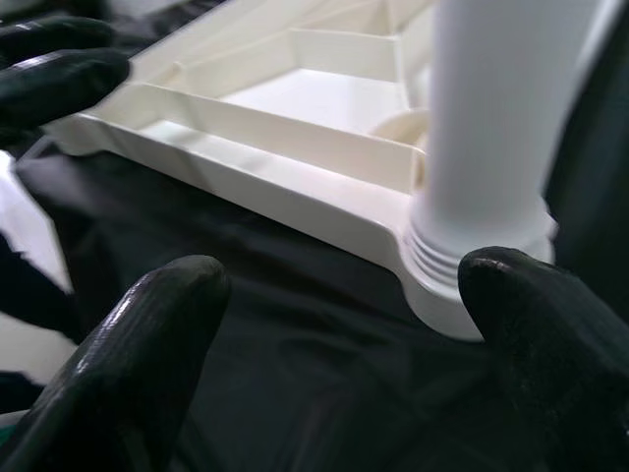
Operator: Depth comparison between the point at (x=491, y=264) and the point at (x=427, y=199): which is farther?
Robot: the point at (x=427, y=199)
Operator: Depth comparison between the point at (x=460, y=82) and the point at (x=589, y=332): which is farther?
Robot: the point at (x=460, y=82)
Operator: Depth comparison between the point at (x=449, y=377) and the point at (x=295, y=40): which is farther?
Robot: the point at (x=295, y=40)
